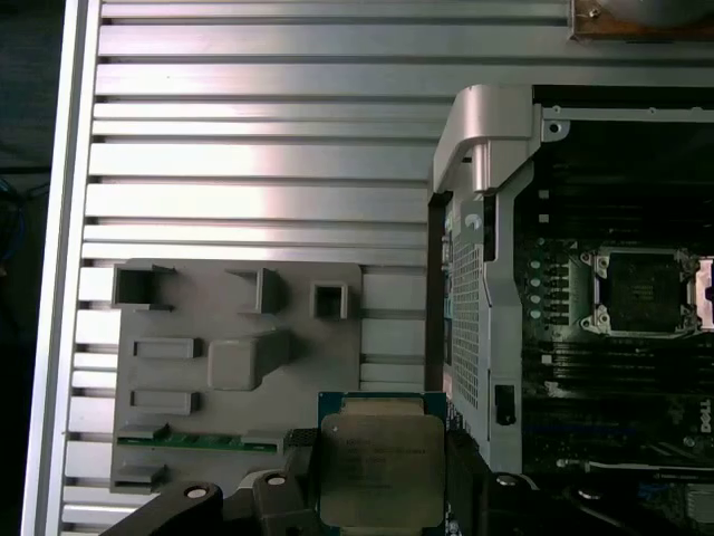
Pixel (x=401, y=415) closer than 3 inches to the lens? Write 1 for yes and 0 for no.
0
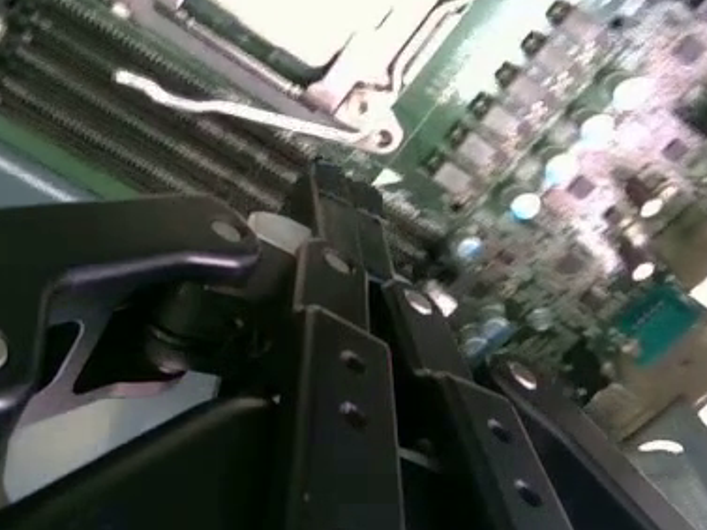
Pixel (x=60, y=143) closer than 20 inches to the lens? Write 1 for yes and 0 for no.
1
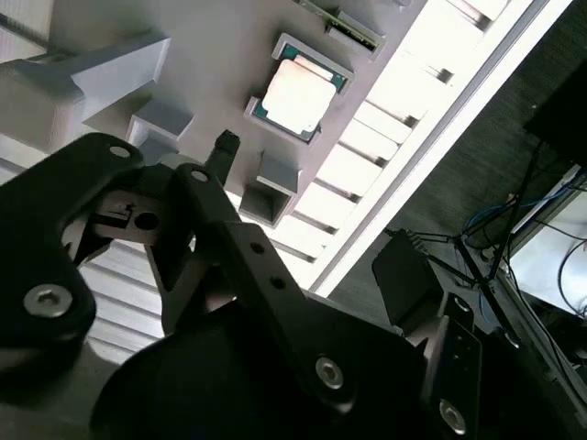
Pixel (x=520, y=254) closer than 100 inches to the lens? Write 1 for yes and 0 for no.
1
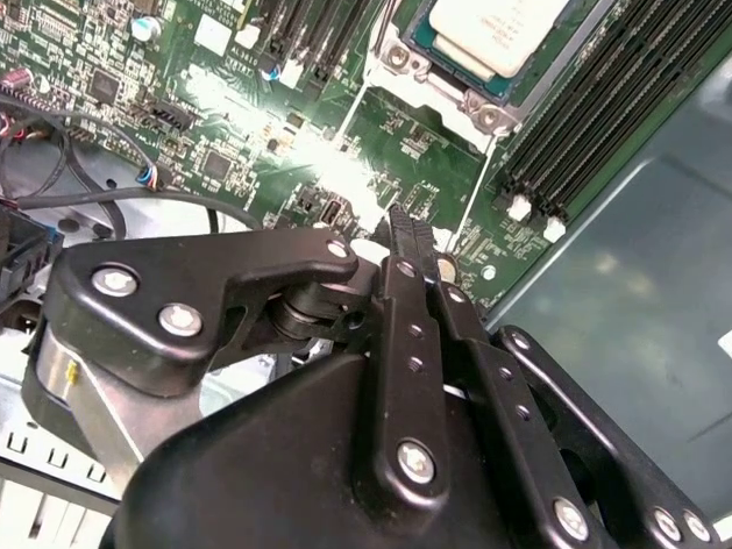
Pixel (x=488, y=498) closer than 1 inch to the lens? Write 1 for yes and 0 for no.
0
